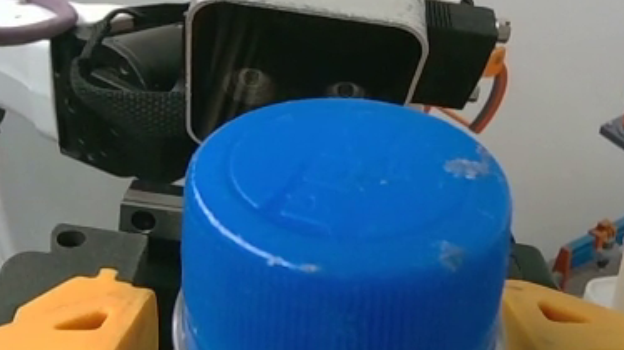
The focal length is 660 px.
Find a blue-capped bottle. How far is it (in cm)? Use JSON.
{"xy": [346, 247], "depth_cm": 6.2}
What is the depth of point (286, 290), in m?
0.061
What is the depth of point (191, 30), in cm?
11.2
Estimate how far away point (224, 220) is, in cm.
6.5
